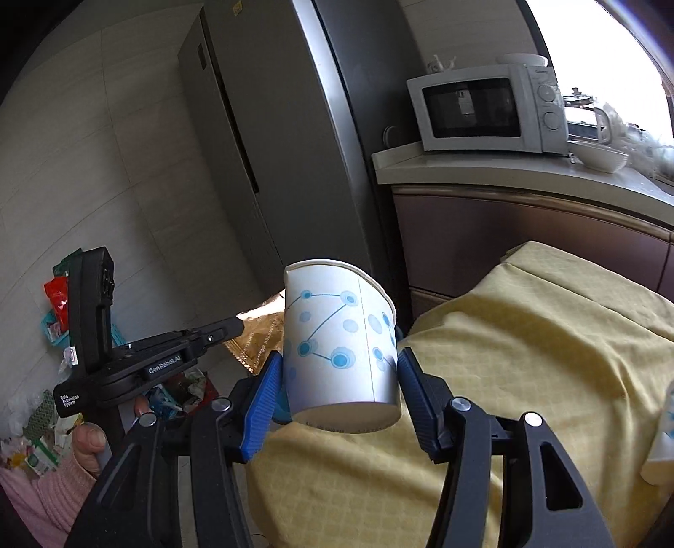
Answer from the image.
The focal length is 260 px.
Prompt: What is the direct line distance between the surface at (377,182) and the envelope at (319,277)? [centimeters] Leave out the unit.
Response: no envelope in this image

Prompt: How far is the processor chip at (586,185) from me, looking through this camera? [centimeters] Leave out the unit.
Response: processor chip not visible

Prompt: Give a pixel on a yellow-clothed table, and its distance along the optical axis in centimeters.
Response: (548,358), 16.4 cm

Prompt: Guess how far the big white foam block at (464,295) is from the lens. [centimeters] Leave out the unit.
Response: big white foam block not found

Prompt: How far is the surface at (151,166) from where the picture was taken? [centimeters] Leave out the unit.
Response: 91.6

